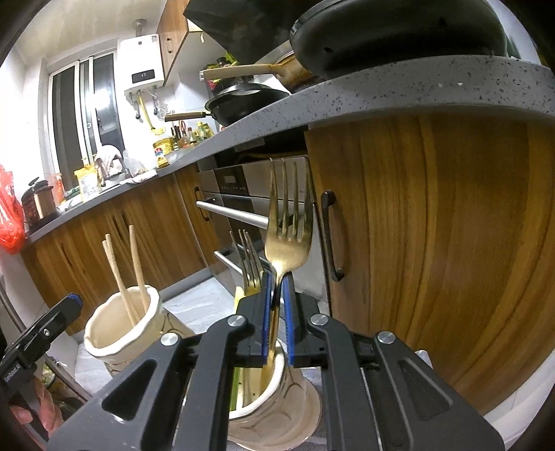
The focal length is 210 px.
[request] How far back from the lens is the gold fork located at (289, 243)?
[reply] Around 13.9 cm
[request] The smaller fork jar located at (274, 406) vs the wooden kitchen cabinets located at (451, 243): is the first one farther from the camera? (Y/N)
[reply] N
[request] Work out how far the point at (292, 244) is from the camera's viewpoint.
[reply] Around 13.8 cm
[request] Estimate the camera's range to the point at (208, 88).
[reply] Around 136.3 cm
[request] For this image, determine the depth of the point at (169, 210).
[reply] Around 113.9 cm
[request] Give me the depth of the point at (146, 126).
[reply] Around 134.4 cm
